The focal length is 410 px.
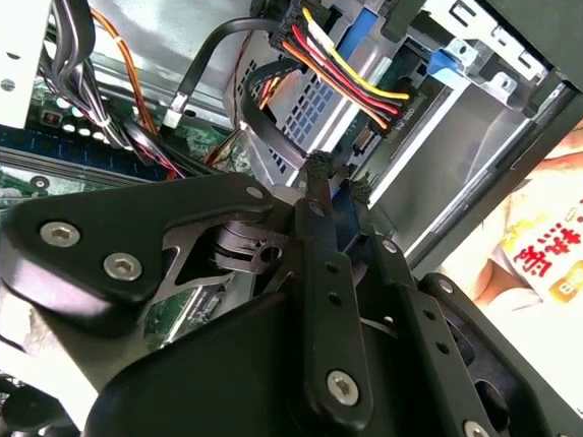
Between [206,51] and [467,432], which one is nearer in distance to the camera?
[467,432]

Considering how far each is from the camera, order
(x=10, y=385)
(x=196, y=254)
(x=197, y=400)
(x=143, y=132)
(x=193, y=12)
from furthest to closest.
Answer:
(x=10, y=385)
(x=193, y=12)
(x=143, y=132)
(x=196, y=254)
(x=197, y=400)

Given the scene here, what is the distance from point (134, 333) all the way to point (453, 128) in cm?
22.7

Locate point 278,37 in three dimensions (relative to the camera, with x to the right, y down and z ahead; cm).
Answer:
(-0.5, -7.4, 16.5)

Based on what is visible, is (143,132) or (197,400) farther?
(143,132)

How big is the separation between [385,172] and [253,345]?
0.148m

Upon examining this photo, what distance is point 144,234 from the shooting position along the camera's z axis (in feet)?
0.263

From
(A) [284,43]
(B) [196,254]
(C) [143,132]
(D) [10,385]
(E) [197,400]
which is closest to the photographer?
(E) [197,400]

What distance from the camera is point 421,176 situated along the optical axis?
26.1 centimetres

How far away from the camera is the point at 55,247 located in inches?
2.70

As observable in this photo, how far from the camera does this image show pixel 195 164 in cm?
25.5

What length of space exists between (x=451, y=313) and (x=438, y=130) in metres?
0.174

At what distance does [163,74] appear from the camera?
0.285 m

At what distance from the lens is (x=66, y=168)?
0.266 meters

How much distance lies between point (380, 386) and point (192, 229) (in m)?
0.052

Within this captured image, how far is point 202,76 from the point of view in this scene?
0.296 metres

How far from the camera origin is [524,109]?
18.3cm

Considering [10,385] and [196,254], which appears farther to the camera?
[10,385]

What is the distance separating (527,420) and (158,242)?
3.34 inches

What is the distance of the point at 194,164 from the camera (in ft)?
0.835

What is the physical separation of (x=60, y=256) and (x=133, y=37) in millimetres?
241

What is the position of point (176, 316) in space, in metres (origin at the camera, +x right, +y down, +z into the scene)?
(-0.096, 0.082, 0.338)

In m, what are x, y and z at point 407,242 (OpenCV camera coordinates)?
(0.069, 0.014, 0.239)
